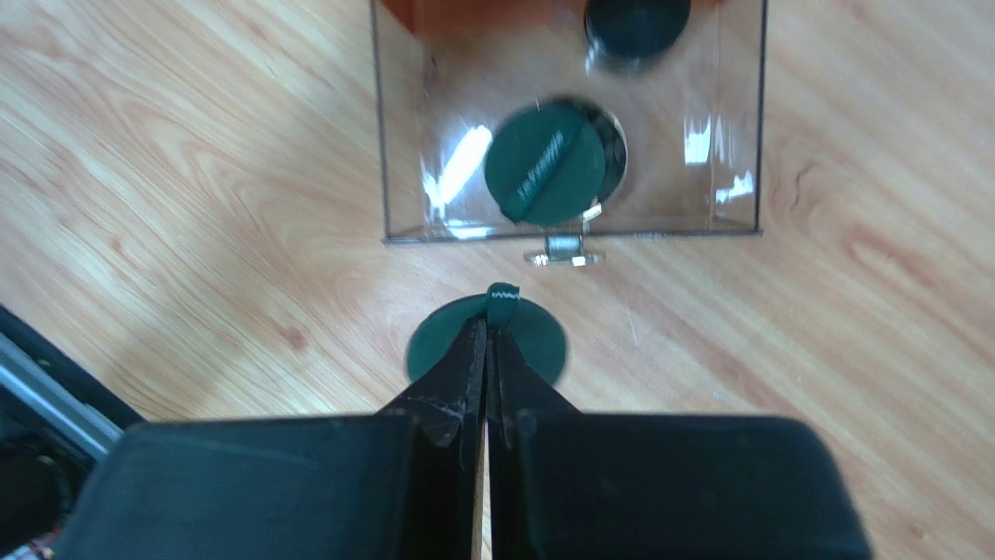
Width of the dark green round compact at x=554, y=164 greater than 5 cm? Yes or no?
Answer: Yes
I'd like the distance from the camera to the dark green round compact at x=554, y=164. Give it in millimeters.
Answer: About 211 mm
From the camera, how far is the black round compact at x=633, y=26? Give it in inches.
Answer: About 9.4 in
